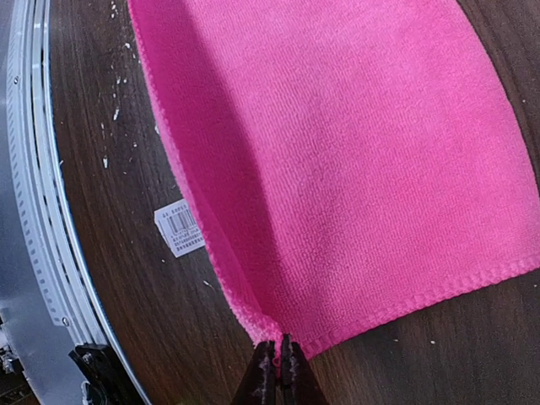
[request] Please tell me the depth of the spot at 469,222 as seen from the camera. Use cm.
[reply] Its depth is about 9.6 centimeters.
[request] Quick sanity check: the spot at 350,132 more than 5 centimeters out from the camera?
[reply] Yep.
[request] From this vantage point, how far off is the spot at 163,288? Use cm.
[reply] Somewhere near 15.9 centimeters.
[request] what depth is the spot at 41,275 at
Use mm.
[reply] 227 millimeters from the camera.
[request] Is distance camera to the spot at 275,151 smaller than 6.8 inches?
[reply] Yep.
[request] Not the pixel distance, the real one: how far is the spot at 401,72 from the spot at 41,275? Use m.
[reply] Around 0.349 meters, point to point.
